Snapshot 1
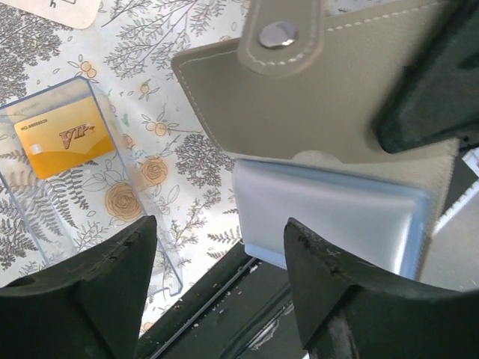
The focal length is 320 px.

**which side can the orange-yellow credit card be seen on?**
left

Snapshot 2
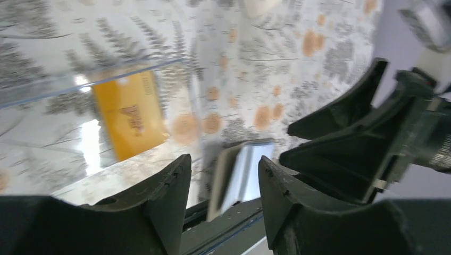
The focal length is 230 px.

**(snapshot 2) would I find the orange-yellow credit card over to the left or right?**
left

